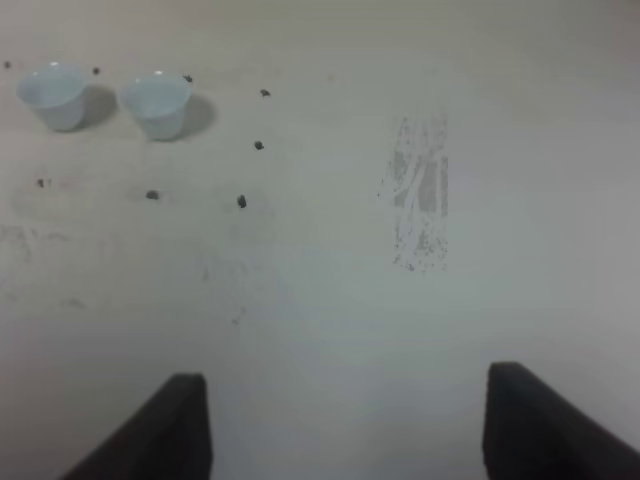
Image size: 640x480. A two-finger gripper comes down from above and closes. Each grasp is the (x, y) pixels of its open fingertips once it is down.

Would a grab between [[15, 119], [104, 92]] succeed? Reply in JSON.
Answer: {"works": true}

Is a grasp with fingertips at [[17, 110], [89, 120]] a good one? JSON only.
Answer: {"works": true}

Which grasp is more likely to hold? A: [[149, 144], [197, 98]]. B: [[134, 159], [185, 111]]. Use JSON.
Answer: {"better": "A", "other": "finger_hits_object"}

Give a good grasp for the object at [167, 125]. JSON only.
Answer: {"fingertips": [[115, 122], [204, 104]]}

